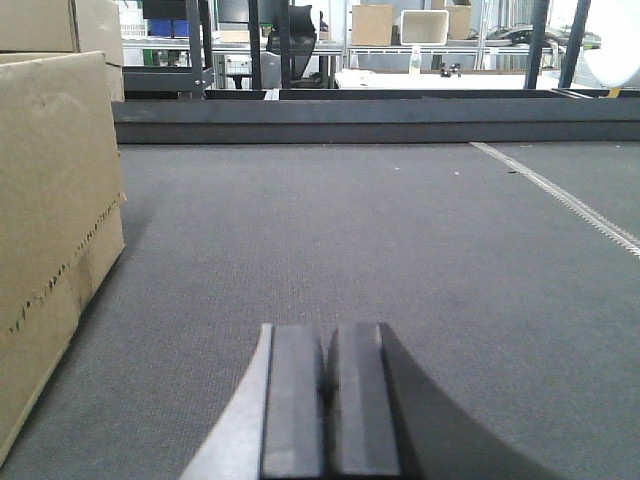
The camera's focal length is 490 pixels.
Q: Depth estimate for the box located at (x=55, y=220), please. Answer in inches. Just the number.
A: 13.2
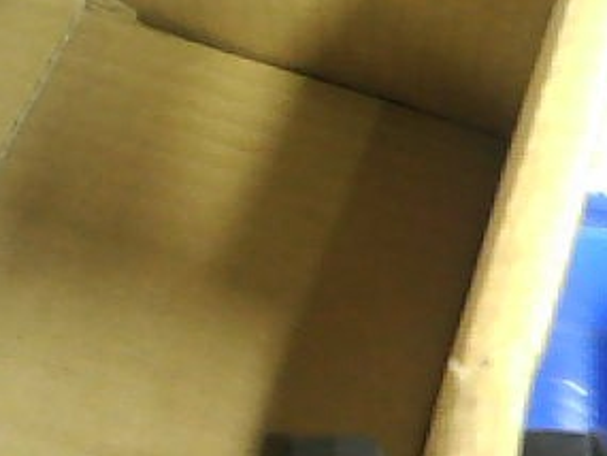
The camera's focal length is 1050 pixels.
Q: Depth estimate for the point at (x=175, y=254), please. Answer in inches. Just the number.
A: 12.5
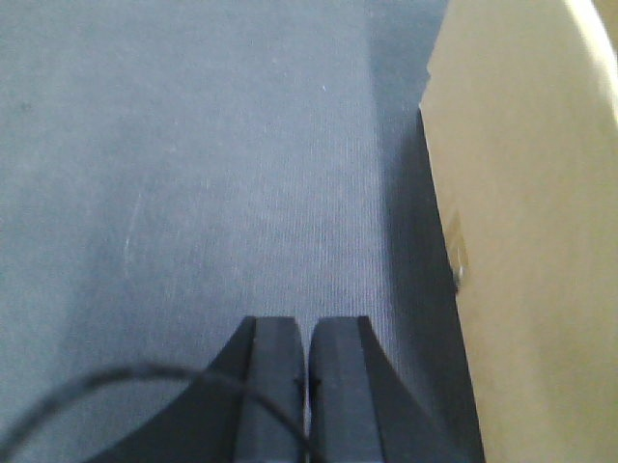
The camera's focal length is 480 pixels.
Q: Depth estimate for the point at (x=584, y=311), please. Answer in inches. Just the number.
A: 7.2
